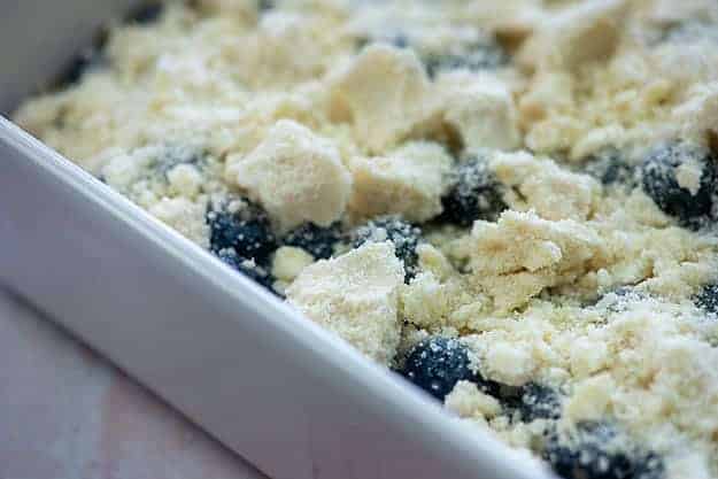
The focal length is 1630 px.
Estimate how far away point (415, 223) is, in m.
0.304
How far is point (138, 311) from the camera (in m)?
0.287
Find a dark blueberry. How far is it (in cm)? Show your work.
Location: (438, 365)
Endpoints: (400, 371), (468, 364)
Size in pixels = sqrt((468 - 400)**2 + (371 - 364)**2) = 68 px
Actual size ~ 1.1 cm
Depth = focal length * actual size / size in pixels = 1630 * 1.1 / 68 = 26.4 cm
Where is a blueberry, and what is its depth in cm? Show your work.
Location: (672, 190)
Endpoints: (661, 146), (703, 222)
Size in pixels = sqrt((703 - 661)**2 + (222 - 146)**2) = 87 px
Actual size ~ 1.6 cm
Depth = focal length * actual size / size in pixels = 1630 * 1.6 / 87 = 30.0 cm
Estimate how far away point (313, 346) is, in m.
0.259
